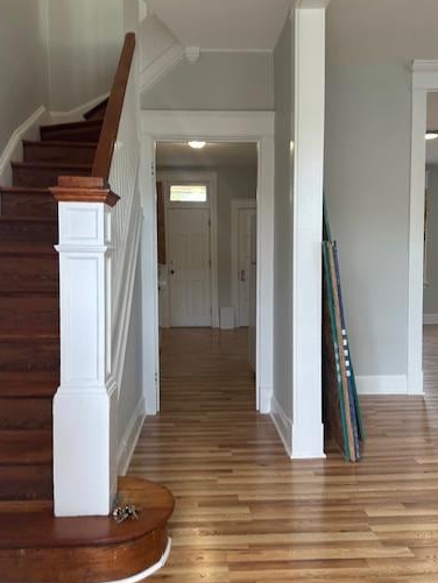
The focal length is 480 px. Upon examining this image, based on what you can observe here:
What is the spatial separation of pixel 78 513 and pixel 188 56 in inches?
117

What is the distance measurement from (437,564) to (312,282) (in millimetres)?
1423

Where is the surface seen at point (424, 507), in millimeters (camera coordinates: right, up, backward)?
(927, -977, -2171)

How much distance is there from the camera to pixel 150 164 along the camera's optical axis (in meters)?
3.47

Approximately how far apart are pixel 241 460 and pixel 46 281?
1467mm

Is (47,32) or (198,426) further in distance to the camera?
(47,32)

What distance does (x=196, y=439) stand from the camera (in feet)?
9.80

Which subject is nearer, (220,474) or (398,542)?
(398,542)

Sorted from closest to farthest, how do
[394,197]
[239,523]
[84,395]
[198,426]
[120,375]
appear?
[84,395], [239,523], [120,375], [198,426], [394,197]

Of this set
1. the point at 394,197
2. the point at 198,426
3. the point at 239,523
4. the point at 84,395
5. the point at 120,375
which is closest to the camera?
the point at 84,395

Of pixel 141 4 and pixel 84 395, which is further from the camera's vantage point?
pixel 141 4

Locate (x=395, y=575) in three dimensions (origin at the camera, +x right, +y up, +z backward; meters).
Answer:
(0.62, -1.00, -1.70)

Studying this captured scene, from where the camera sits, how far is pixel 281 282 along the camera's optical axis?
313cm

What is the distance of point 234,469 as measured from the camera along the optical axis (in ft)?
8.36

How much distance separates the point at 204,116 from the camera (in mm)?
3424

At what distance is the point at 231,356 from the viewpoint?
5.47 metres

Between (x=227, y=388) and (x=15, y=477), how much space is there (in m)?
2.48

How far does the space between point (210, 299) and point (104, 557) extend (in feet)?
20.4

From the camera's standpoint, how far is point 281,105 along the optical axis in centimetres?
314

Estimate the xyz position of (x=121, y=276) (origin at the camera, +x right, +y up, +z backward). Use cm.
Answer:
(-52, 8, -254)

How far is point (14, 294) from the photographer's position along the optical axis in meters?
2.44

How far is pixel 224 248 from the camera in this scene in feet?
25.4

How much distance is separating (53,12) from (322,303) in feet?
11.1
